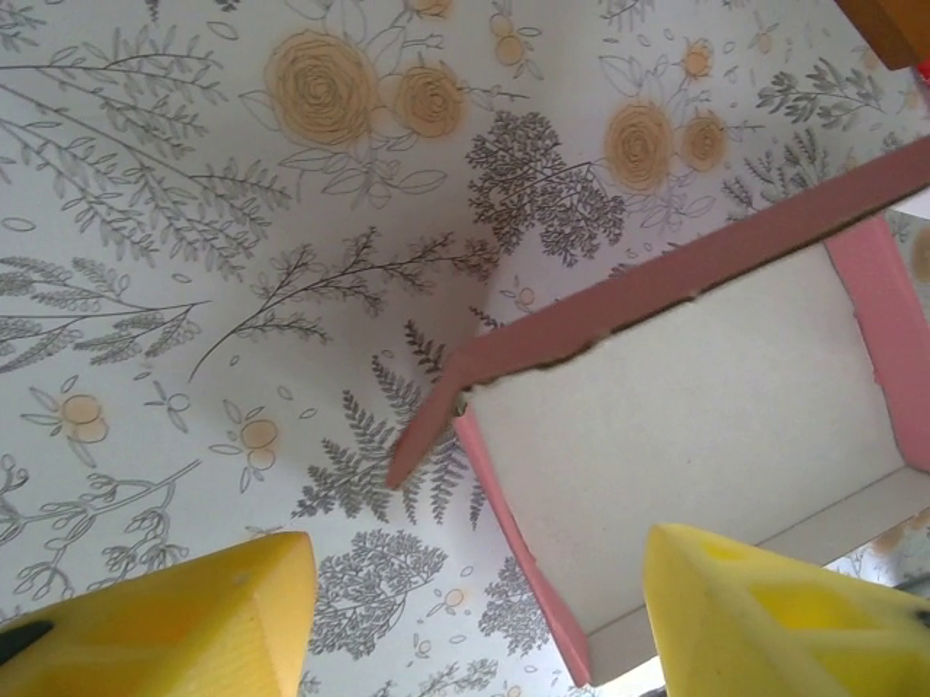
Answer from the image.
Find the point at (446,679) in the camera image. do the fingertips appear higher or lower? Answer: higher
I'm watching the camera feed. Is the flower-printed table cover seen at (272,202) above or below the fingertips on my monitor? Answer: above
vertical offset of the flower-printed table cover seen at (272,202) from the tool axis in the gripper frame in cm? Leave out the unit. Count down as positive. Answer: -3.1
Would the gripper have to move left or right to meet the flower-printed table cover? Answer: left
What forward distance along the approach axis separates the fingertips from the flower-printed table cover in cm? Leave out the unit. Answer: 13.7
